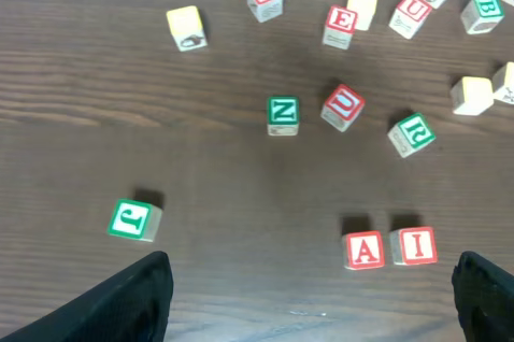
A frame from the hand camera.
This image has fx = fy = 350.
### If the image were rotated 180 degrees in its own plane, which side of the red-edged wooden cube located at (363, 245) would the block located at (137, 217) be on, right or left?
Right

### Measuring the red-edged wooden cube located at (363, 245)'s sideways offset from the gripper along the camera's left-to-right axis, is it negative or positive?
Positive

